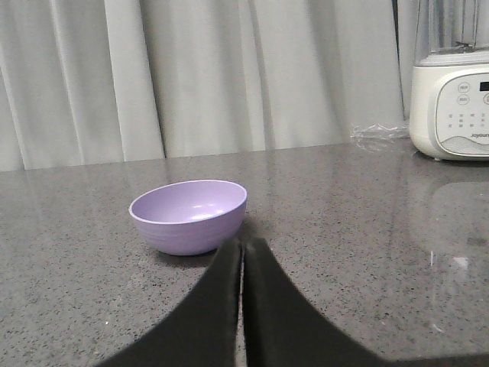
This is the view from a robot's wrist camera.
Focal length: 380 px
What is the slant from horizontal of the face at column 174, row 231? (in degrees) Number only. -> 79
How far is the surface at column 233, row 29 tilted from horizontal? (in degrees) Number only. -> 86
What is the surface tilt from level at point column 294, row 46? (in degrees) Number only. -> 88
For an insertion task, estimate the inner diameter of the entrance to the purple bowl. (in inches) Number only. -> 5.0
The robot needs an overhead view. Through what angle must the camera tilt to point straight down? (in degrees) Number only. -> 72
